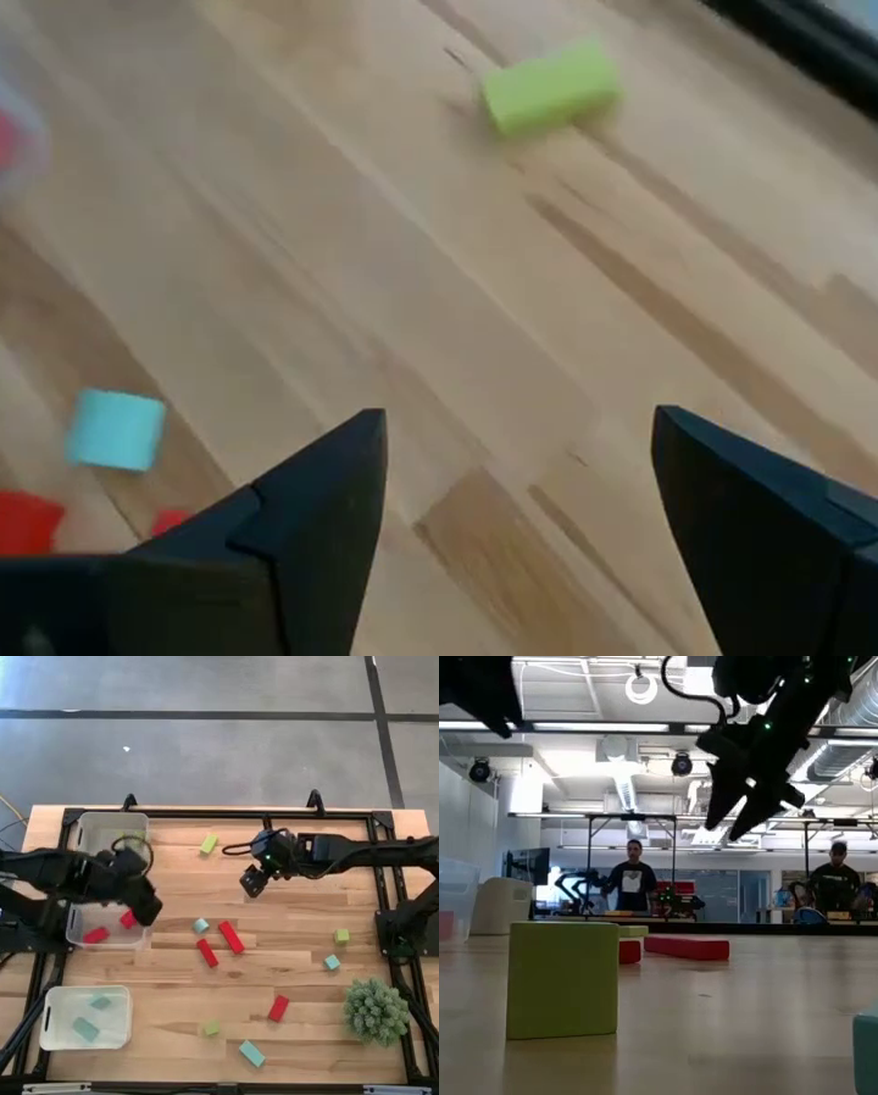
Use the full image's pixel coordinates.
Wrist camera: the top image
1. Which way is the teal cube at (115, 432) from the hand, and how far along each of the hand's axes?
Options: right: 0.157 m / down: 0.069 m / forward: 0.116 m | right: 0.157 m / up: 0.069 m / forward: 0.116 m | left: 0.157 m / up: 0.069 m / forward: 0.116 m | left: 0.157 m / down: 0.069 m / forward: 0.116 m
left: 0.157 m / down: 0.069 m / forward: 0.116 m
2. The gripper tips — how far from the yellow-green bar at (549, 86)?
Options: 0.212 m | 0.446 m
0.212 m
